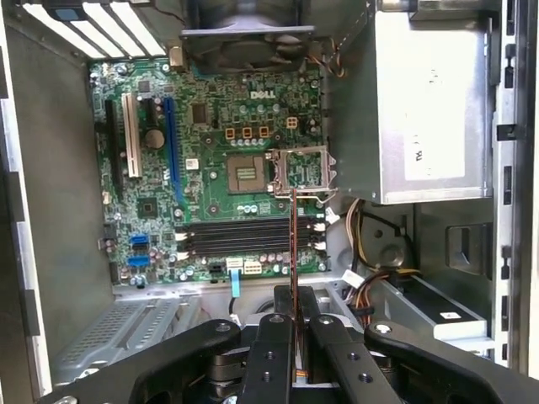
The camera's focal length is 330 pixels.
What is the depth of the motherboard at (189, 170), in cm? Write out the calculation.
True size ≈ 24.4 cm
Endpoints: (100, 175), (327, 163)
Apparent size = √((327 - 100)² + (175 - 163)²) = 227 px
Distance from the camera = focal length · true size / apparent size = 330 · 24.4 / 227 = 35.5 cm
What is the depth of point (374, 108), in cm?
23.3
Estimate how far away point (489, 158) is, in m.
0.232
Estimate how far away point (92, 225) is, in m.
0.341
